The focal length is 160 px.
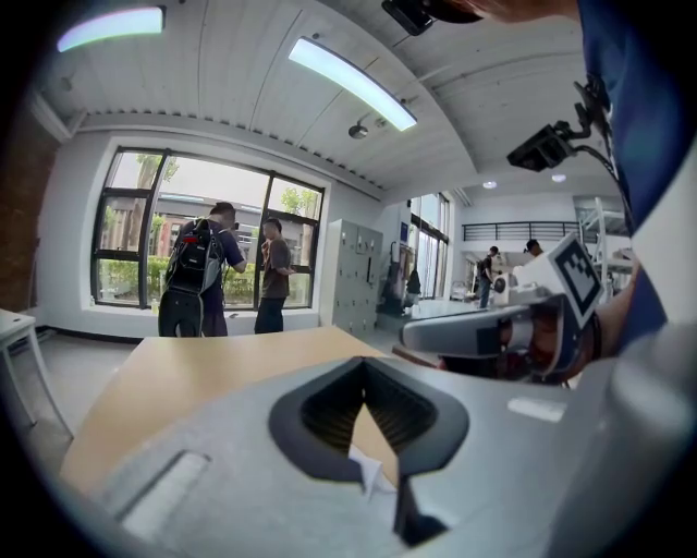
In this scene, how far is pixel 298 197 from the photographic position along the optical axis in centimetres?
249.3

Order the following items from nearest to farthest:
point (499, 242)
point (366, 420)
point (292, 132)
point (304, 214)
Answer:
point (366, 420) < point (292, 132) < point (304, 214) < point (499, 242)

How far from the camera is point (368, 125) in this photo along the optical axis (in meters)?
1.509

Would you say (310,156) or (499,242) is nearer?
(310,156)

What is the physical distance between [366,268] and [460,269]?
5.142m

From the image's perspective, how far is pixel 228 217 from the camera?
974mm

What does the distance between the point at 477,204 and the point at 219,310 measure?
816.6 cm

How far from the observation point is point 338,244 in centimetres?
222.0

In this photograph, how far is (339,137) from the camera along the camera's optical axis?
1761 millimetres

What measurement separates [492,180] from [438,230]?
3.803m

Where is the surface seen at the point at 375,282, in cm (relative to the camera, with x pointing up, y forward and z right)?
(-11.1, 268.0, 34.9)

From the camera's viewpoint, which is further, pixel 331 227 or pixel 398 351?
pixel 331 227

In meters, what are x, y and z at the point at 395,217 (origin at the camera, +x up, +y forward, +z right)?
(1.358, 3.587, 0.963)

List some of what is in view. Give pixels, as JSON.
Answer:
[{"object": "wooden table", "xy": [196, 371]}]

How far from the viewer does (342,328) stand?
91.91 inches

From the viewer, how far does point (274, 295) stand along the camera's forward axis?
142.9 cm

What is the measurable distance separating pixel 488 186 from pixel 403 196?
5221 mm

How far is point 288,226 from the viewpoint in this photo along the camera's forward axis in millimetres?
2439
